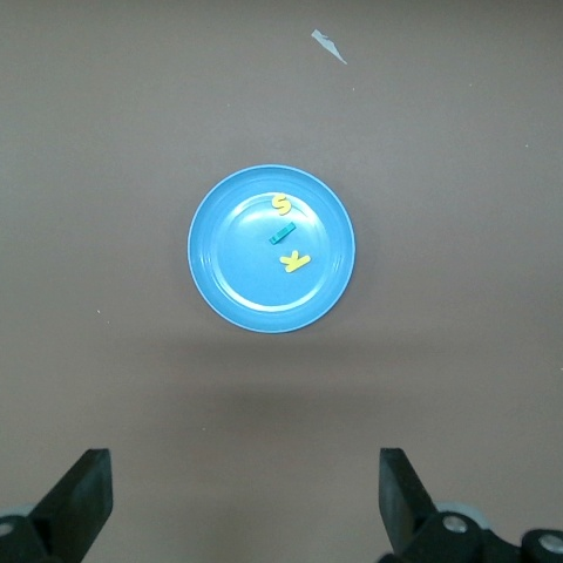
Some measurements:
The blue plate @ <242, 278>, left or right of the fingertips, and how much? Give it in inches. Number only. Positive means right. -1.2
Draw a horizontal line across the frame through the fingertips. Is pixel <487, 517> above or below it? below
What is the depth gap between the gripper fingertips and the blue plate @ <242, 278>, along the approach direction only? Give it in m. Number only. 0.398
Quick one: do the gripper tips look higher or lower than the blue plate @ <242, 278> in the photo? lower
